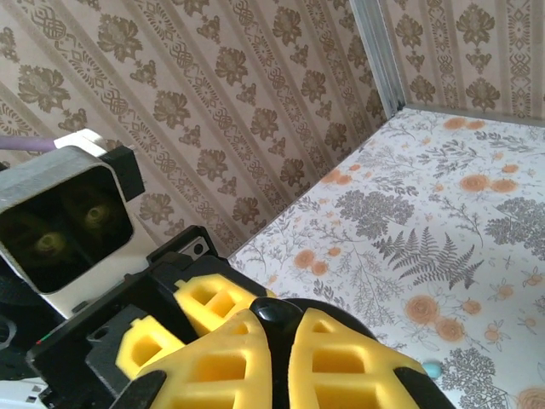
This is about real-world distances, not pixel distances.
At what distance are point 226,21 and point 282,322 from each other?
2.095 ft

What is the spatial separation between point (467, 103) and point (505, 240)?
37.1 centimetres

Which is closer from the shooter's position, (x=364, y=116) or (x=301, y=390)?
(x=301, y=390)

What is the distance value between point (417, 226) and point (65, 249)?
50.7cm

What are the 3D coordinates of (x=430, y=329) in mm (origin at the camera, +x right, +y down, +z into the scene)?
(193, 155, 409)

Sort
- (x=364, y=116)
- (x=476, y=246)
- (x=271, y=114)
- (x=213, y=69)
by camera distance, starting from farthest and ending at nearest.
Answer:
(x=364, y=116)
(x=271, y=114)
(x=213, y=69)
(x=476, y=246)

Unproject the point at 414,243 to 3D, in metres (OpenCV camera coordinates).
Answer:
(0.213, 0.060, 0.508)

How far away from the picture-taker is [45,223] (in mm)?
111

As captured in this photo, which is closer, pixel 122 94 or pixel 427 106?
pixel 122 94

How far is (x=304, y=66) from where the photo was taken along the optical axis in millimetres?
707

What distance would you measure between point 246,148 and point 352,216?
265mm

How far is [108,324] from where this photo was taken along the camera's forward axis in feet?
0.438

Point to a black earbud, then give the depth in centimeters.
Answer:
[276, 318], 8.4 centimeters

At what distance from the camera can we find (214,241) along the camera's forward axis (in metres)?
0.750

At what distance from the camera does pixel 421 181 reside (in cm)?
59.0

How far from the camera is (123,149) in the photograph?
143 mm

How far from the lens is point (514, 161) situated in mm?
526

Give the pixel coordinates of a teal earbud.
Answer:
[433, 369]

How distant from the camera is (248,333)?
0.079 metres
